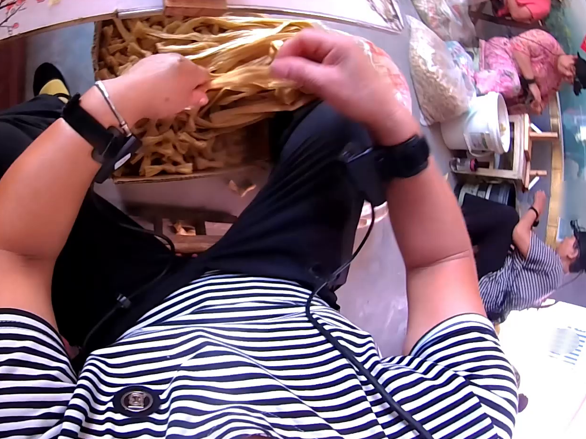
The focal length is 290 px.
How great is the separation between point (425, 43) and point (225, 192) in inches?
46.31

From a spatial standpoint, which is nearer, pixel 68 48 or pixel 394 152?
pixel 394 152

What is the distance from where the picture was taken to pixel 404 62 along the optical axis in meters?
1.277

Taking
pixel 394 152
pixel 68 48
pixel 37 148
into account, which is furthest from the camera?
pixel 68 48

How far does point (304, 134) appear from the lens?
412 millimetres

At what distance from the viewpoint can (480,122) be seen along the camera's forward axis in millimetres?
1185

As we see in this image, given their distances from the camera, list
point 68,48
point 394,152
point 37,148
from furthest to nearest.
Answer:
point 68,48 > point 394,152 > point 37,148

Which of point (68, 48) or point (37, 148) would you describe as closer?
point (37, 148)

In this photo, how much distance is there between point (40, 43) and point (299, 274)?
0.813 metres

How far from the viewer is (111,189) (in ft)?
2.017

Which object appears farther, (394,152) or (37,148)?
(394,152)

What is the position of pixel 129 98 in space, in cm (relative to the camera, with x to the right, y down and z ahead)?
(-14.9, -11.3, 22.2)

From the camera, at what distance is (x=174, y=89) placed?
260 millimetres

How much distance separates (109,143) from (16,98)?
1.695ft

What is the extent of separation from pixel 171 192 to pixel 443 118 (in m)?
1.282

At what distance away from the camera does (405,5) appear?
4.159 feet

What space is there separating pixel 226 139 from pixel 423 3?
1.546m

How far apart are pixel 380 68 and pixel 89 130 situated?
0.513 meters

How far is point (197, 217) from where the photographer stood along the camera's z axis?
27.68 inches

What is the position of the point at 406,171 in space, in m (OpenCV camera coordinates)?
(0.118, -0.046, 0.280)

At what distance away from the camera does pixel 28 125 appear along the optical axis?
0.217m

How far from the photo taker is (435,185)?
28.1 cm

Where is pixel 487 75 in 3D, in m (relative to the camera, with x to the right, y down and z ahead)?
(1.159, -0.736, 1.221)
